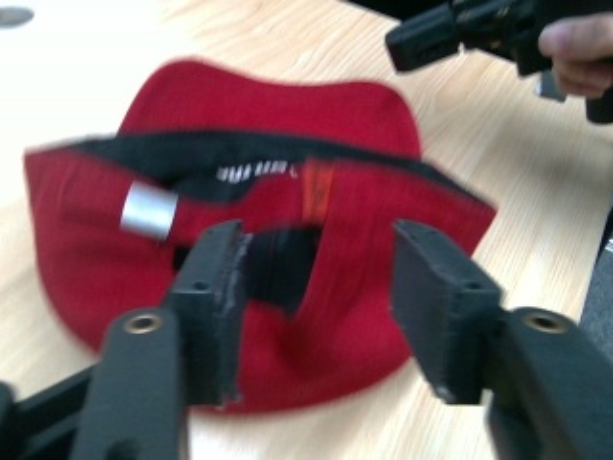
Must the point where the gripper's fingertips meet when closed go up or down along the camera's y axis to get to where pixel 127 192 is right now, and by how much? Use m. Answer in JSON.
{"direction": "up", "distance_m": 0.026}

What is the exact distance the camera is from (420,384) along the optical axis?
19.9 centimetres

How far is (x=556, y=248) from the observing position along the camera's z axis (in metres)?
0.265

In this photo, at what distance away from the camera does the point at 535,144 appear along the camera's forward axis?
32.6 cm

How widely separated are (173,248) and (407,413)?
13.6 cm

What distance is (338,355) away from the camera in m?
0.180

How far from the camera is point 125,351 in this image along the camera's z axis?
0.061 m

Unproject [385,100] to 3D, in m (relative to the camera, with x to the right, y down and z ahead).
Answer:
(0.055, -0.091, 0.298)

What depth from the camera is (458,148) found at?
31.5cm

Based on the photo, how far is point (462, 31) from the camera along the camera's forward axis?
23.5cm

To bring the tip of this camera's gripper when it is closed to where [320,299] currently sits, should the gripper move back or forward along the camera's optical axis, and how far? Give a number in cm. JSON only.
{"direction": "forward", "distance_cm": 7.0}

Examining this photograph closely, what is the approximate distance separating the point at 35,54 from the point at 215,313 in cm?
37.6

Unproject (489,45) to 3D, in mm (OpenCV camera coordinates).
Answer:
(99, -101, 233)

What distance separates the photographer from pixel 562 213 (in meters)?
0.284

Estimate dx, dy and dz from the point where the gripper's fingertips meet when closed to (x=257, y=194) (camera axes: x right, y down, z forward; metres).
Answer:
(-0.029, -0.028, 0.123)

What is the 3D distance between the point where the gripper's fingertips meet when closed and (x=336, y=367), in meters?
0.084

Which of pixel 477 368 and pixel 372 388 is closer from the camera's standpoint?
pixel 477 368

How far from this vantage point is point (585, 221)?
0.282 m

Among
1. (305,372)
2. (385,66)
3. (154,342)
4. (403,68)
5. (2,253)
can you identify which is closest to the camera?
(154,342)

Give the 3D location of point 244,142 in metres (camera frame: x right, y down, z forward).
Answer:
(-0.041, -0.056, 0.267)

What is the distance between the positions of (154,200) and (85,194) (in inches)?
1.26

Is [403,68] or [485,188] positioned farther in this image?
[485,188]

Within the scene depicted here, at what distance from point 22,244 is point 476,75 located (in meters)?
0.376

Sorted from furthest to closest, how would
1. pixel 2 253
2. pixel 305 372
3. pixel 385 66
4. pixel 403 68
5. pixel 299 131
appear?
pixel 385 66
pixel 299 131
pixel 403 68
pixel 2 253
pixel 305 372

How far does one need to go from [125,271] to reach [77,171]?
52 millimetres

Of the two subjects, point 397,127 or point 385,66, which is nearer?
point 397,127

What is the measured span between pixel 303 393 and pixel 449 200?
0.113m
